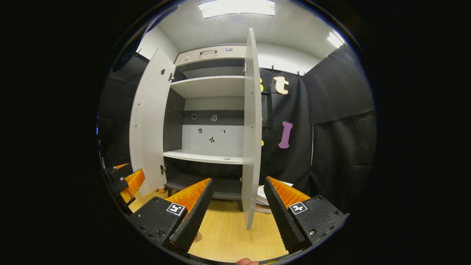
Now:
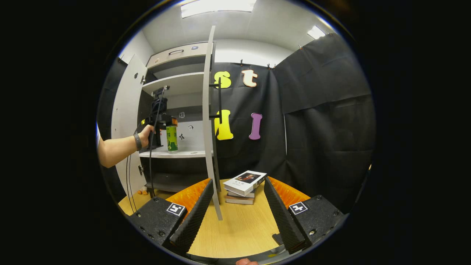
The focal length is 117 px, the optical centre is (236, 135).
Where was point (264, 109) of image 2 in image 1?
[295, 118]
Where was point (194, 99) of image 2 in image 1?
[227, 102]
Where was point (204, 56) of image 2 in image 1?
[241, 59]
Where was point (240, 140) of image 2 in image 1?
[269, 148]
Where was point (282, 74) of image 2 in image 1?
[311, 83]
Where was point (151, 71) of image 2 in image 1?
[179, 69]
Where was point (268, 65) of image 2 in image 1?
[297, 73]
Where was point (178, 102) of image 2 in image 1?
[210, 104]
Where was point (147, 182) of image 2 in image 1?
[167, 182]
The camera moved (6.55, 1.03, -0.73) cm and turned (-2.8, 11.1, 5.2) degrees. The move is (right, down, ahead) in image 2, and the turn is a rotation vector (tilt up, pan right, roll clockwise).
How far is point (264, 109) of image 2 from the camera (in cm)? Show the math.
Match in image 1: (295, 118)
Lens distortion: too large to triangulate
Depth: about 123.9 cm
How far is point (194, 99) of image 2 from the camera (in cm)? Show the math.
Match in image 1: (227, 102)
Lens distortion: too large to triangulate
Depth: about 80.6 cm
